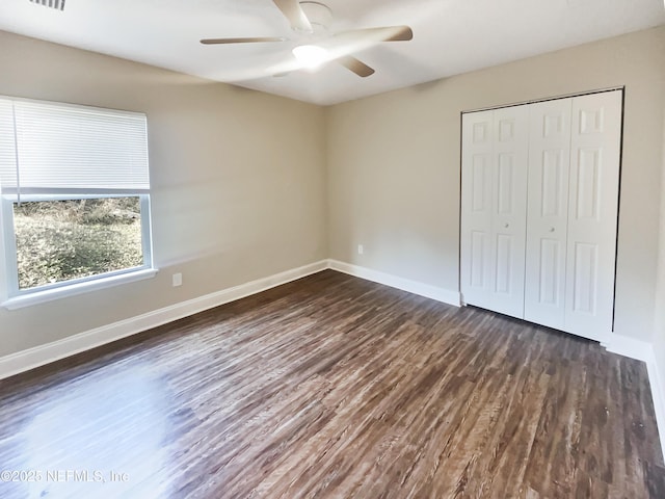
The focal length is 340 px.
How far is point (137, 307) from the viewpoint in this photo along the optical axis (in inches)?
124

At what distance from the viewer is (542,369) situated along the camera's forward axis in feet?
8.21

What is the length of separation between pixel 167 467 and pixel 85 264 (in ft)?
6.62

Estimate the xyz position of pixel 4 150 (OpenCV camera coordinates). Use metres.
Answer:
(-2.29, -0.69, 2.35)

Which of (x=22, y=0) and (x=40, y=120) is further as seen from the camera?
(x=40, y=120)

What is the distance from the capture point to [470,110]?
342 centimetres

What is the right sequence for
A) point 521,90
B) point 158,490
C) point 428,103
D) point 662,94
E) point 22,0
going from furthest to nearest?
point 428,103 → point 521,90 → point 662,94 → point 22,0 → point 158,490

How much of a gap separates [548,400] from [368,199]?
308 centimetres

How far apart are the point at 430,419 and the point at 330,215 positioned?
11.7ft

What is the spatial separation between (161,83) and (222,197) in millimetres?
1210

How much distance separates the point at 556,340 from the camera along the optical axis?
115 inches

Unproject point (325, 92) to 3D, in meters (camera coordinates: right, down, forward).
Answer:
(-0.08, -1.92, 4.10)

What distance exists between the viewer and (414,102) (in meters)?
3.89

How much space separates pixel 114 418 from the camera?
79.6 inches

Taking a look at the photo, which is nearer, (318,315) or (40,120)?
(40,120)

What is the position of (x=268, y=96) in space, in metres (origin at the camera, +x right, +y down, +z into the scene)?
(-0.79, -1.89, 4.14)

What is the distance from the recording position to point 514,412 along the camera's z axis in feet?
6.73

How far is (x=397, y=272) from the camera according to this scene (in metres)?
4.37

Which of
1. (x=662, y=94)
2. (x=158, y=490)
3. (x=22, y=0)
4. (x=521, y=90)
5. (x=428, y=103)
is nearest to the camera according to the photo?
(x=158, y=490)

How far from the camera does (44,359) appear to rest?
262 cm

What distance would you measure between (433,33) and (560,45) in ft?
3.66

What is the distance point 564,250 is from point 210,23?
3337mm

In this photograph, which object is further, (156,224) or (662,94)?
(156,224)
